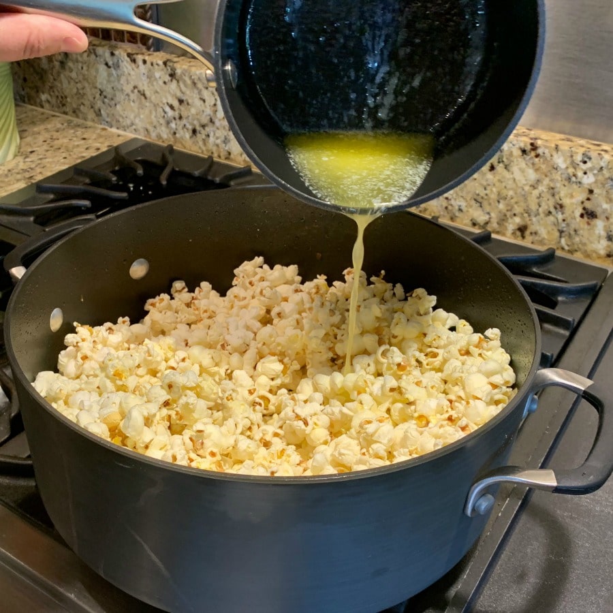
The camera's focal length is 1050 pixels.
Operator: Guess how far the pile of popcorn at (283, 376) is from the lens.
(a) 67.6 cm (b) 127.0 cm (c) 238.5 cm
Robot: a
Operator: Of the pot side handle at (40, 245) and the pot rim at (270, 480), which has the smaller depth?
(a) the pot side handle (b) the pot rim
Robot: b
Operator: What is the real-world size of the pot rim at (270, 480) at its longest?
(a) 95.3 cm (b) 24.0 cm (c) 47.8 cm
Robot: b
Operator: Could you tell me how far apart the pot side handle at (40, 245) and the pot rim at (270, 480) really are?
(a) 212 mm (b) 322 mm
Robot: b
